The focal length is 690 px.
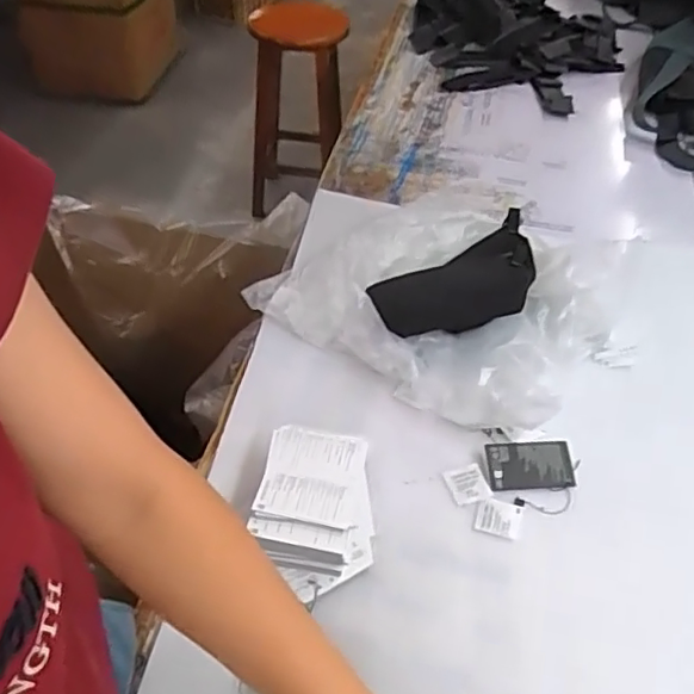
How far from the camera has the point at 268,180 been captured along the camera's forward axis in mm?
2302

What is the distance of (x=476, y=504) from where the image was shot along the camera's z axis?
681mm

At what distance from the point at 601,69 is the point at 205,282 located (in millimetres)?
936

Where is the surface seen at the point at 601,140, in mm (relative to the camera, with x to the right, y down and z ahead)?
(467, -379, 1263)

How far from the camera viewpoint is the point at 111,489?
0.354m

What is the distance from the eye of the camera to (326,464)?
2.169 ft

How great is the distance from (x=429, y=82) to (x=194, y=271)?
2.000 feet

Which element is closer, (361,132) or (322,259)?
(322,259)

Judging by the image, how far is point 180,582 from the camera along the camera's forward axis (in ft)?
1.238

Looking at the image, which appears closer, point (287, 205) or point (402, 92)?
point (402, 92)

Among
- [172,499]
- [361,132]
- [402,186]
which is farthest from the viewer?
[361,132]

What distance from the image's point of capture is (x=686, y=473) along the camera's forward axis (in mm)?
778

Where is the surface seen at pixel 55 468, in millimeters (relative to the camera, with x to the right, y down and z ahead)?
(-143, 59, 339)

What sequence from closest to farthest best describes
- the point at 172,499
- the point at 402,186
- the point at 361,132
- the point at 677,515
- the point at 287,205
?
the point at 172,499 → the point at 677,515 → the point at 402,186 → the point at 361,132 → the point at 287,205

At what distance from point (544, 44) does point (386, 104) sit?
0.393 metres

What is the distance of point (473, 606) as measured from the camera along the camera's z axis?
619 mm

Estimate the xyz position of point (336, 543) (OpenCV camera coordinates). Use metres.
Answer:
(-0.009, 0.173, 0.609)

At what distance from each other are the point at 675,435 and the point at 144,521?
650 mm

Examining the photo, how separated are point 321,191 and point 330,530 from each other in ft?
2.004

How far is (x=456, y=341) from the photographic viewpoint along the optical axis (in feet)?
2.656

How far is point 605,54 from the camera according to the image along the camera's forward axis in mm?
1447

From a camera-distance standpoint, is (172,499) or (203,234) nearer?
(172,499)

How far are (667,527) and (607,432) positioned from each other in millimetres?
119
